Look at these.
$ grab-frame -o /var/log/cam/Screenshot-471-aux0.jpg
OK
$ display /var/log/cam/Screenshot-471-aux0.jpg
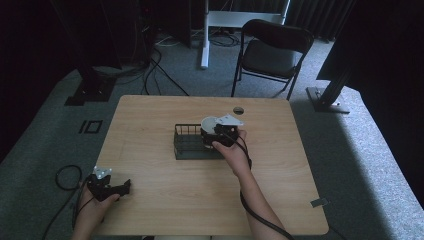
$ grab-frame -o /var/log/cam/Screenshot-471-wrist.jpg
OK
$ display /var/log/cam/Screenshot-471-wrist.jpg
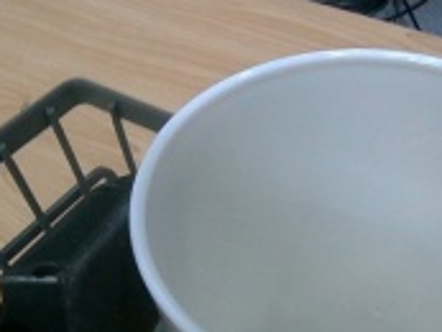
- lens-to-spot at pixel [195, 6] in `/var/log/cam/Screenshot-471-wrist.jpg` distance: 45 cm
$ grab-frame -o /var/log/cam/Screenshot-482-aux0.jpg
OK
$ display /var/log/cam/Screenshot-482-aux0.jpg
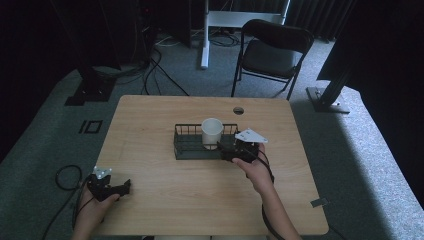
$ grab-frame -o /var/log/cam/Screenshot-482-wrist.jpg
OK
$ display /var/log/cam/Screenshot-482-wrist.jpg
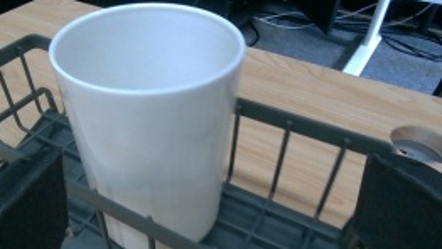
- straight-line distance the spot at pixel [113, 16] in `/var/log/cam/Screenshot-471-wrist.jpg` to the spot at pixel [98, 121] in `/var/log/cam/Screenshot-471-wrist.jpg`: 13 cm
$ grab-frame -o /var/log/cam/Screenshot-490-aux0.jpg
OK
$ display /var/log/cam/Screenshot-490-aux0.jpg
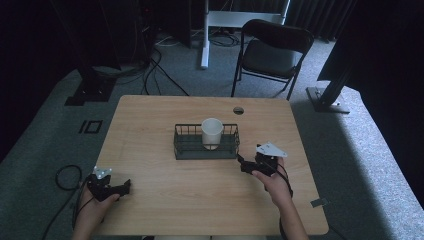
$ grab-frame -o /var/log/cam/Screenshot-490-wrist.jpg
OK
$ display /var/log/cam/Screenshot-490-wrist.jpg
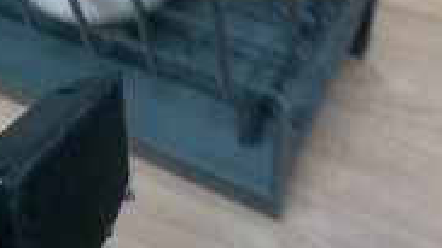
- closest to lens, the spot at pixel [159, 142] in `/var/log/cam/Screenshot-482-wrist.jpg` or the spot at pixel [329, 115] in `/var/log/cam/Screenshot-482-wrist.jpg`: the spot at pixel [159, 142] in `/var/log/cam/Screenshot-482-wrist.jpg`
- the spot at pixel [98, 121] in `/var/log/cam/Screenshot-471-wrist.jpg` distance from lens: 36 cm
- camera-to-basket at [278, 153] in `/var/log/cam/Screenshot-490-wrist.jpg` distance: 17 cm
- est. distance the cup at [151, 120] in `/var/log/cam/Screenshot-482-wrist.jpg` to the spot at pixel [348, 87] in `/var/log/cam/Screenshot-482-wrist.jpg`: 33 cm
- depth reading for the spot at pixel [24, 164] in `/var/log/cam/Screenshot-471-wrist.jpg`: 34 cm
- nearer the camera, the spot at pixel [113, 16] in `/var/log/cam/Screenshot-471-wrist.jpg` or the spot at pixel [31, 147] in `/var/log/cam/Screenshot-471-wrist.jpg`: the spot at pixel [31, 147] in `/var/log/cam/Screenshot-471-wrist.jpg`
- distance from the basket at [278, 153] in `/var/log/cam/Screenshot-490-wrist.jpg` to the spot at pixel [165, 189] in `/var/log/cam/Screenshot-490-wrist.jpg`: 6 cm
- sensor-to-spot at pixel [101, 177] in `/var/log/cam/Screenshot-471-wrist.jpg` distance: 23 cm
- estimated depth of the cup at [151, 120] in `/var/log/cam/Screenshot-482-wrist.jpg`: 12 cm
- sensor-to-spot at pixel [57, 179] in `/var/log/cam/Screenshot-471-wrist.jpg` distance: 32 cm
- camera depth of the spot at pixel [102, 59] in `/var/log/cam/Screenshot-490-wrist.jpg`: 22 cm
